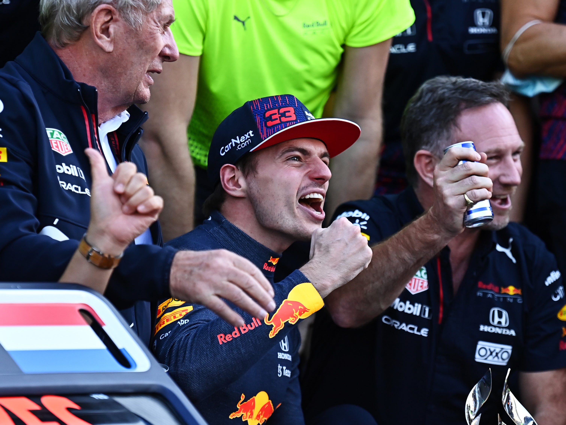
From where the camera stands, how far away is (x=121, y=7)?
425cm

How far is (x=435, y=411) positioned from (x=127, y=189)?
2.99 metres

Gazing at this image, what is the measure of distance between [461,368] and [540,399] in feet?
1.33

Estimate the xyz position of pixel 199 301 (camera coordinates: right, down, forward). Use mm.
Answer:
(-158, 168, 2846)

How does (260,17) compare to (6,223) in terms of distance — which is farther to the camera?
(260,17)

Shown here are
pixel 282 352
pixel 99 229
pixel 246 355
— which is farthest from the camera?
pixel 282 352

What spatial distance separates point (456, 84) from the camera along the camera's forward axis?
6297mm

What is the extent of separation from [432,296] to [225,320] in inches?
116

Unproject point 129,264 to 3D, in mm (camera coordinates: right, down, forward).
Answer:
(-309, 105, 3027)

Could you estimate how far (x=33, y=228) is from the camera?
336 centimetres

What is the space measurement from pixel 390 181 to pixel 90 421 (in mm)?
5465

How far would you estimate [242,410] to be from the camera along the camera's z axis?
4.18 metres

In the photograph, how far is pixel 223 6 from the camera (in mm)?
5926

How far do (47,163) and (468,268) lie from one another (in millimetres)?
2570

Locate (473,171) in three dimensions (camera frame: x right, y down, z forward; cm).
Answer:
(62, -13, 488)

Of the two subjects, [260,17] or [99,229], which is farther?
[260,17]

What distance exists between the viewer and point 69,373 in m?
2.15

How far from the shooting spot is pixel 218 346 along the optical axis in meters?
3.73

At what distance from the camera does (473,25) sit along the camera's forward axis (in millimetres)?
7344

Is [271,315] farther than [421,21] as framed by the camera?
No

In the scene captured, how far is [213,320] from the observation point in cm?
390

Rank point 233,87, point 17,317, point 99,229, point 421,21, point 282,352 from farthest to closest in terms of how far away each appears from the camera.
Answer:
point 421,21
point 233,87
point 282,352
point 99,229
point 17,317

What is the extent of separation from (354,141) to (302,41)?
35.3 inches
